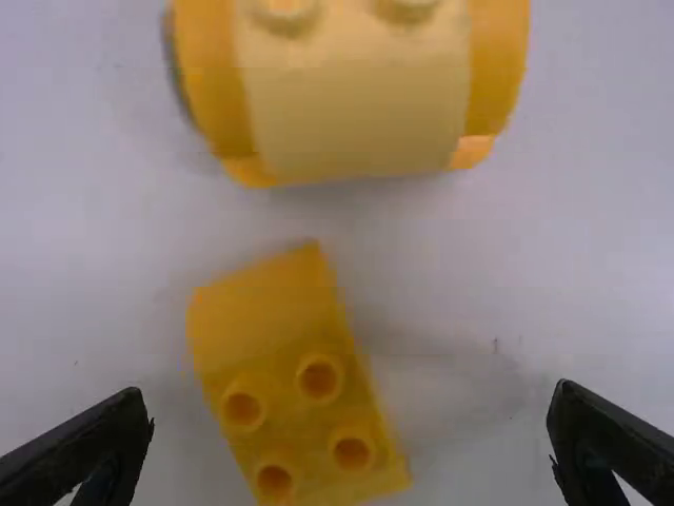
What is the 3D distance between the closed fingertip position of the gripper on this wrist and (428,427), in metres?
0.026

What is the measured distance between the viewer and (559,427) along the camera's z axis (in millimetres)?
90

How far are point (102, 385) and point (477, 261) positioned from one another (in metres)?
0.100

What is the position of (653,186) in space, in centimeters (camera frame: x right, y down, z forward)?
(7.4, -1.7, 9.8)

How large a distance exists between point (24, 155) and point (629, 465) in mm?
140

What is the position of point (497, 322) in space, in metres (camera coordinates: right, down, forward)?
(0.038, 0.016, 0.103)

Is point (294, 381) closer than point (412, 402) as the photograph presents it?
Yes

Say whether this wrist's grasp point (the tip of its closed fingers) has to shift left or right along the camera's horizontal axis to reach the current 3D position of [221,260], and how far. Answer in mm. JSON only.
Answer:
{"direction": "left", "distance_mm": 31}

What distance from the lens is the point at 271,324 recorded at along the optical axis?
81 mm

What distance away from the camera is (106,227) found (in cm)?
9.9

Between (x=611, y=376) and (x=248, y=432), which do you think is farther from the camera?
(x=611, y=376)

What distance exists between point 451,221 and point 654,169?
0.165 ft

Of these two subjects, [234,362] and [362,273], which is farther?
[362,273]

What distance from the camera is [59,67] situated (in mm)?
94

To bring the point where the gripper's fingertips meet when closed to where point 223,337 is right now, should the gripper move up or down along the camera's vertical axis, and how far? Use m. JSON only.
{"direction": "up", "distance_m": 0.018}

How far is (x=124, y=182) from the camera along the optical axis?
0.098 meters

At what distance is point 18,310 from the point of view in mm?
102

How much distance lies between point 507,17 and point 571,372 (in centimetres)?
8.5

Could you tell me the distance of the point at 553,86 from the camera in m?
0.095

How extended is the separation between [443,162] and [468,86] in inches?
0.58

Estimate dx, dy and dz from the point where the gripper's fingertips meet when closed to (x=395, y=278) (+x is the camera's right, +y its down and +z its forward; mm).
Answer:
(12, -29, 6)

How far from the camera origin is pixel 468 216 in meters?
0.099

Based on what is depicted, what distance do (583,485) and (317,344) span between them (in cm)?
6.0

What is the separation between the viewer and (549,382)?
10.5 centimetres

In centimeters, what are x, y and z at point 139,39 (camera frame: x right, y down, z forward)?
(-4.7, -5.0, 9.3)
